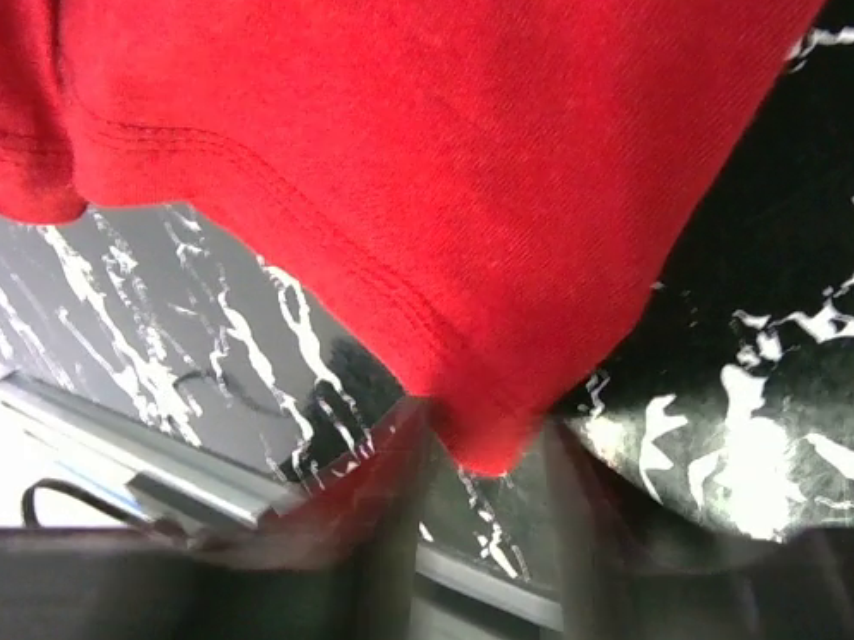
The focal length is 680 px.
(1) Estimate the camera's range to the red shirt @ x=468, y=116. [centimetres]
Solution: 11.3cm.
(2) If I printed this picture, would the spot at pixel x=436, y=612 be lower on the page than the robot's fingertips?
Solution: Yes.
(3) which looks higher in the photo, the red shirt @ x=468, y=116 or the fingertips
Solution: The red shirt @ x=468, y=116.
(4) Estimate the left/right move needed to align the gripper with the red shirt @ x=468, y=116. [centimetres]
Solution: 0.2cm to the left.
